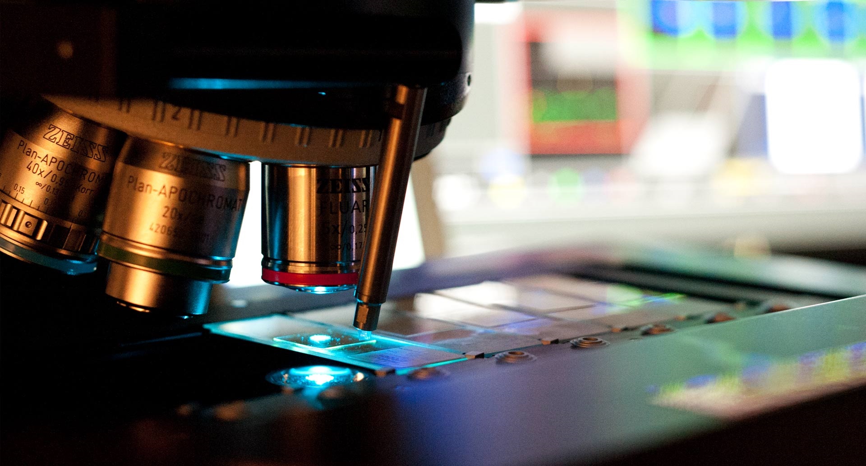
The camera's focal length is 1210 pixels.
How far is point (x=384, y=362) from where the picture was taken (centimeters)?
34.6 centimeters
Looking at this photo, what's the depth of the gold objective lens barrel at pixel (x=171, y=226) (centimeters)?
30.4 centimeters
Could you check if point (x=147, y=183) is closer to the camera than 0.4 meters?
Yes
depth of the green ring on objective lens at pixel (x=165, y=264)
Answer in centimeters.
30.7 centimeters
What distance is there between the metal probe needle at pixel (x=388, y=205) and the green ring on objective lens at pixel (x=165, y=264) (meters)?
0.059 meters
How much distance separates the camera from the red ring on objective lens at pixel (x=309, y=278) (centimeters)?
32.3 centimeters
